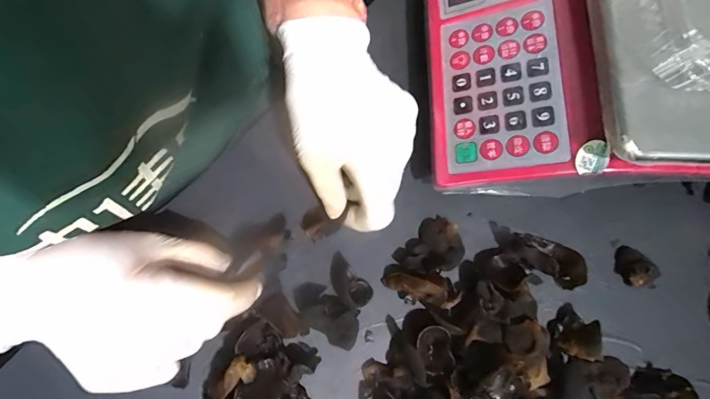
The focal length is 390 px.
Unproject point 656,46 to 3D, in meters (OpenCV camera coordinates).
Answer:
(0.176, -0.090, 0.230)

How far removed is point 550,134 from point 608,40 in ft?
0.201

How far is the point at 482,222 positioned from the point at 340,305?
0.432 ft

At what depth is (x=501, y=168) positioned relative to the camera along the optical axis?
0.265 m

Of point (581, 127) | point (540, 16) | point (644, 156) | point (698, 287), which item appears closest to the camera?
point (644, 156)

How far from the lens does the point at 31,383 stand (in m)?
0.389

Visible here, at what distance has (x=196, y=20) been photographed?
173mm

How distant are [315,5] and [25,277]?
218 millimetres

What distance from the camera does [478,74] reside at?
0.940ft

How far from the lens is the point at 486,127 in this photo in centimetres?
27.5

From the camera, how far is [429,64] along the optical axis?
30.4 centimetres

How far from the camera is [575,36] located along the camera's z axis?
0.848ft

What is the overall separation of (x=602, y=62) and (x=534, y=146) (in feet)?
0.199

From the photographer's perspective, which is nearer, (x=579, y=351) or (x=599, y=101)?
(x=599, y=101)

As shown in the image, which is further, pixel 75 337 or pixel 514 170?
pixel 514 170

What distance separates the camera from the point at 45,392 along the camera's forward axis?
0.393 m

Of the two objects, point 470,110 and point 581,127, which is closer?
point 581,127

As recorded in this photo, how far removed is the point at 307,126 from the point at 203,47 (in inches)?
2.89

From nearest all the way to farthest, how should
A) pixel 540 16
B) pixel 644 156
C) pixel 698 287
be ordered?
pixel 644 156, pixel 540 16, pixel 698 287

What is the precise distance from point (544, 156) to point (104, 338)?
285mm

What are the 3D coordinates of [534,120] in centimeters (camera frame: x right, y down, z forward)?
(11.9, -5.2, 26.2)

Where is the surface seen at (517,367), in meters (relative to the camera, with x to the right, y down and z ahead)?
(0.108, 0.111, 0.260)

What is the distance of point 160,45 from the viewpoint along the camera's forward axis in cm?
16.5
